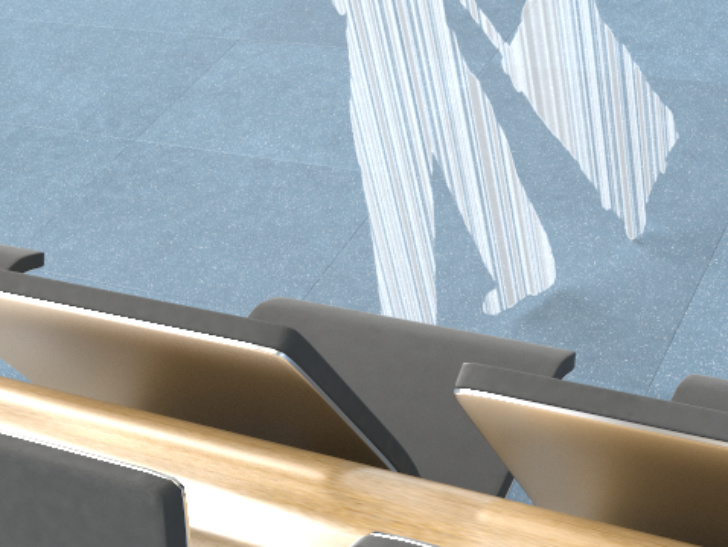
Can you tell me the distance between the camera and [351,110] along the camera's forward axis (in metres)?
2.11

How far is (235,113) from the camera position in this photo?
3.34 metres

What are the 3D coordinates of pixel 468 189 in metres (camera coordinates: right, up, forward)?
(0.18, 0.14, 2.33)

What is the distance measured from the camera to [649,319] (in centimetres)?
244

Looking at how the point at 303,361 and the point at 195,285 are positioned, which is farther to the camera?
the point at 195,285

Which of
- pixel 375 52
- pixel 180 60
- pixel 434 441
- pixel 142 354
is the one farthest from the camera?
pixel 180 60

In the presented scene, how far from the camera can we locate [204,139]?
10.7ft

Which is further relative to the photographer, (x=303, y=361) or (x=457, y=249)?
(x=457, y=249)

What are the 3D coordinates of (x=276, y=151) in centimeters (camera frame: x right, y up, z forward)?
(-20, 28, 316)

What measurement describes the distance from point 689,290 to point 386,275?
594 mm

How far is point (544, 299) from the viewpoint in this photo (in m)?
2.55

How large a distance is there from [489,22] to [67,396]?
43.0 inches

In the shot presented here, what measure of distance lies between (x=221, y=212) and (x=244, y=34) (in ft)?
2.74

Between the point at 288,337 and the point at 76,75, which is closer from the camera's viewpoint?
the point at 288,337

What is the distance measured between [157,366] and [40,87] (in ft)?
8.04

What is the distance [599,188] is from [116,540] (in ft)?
5.23

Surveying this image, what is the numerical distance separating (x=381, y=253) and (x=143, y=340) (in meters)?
1.02

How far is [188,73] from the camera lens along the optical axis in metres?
3.55

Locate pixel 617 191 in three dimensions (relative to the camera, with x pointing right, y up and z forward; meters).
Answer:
(0.48, 0.16, 2.55)

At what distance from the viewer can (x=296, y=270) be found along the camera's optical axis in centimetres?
278

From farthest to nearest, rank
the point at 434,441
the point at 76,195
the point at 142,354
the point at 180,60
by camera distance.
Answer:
1. the point at 180,60
2. the point at 76,195
3. the point at 434,441
4. the point at 142,354

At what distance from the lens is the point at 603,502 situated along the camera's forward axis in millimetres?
1231

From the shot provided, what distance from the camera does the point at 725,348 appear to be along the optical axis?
2344 mm
